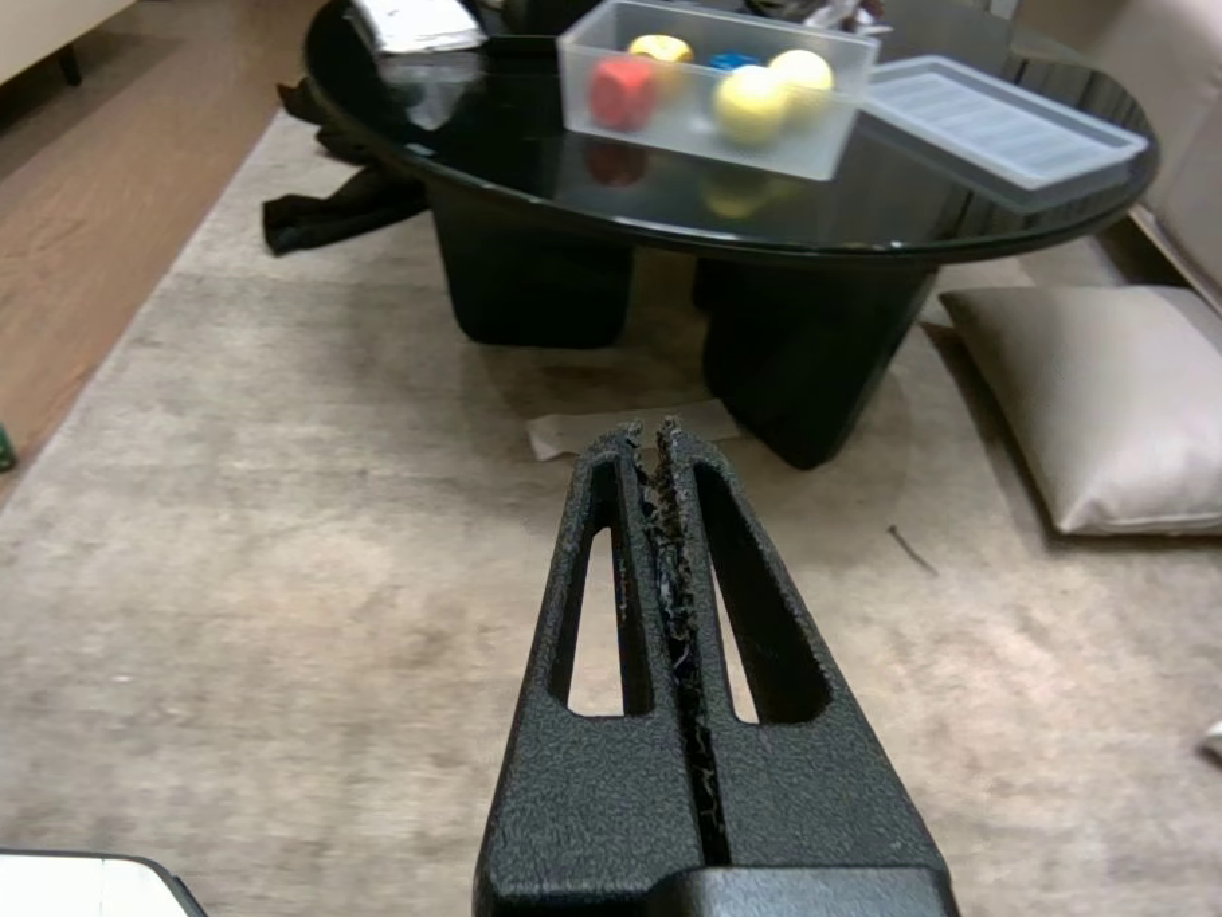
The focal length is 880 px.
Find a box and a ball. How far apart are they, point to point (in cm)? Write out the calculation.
Box: at (798, 152), depth ≈ 72.1 cm
Ball: at (751, 98), depth ≈ 71.5 cm
Gap across the image ≈ 5.8 cm
Depth gap = 72.1 − 71.5 = 0.6 cm
Distance = √(gap across the image² + depth gap²) = √(5.8² + 0.6²) = 5.8 cm
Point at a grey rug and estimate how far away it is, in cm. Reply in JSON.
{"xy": [195, 689], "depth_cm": 81.7}
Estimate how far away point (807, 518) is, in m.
1.027
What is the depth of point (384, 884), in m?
0.696
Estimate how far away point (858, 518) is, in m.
1.033
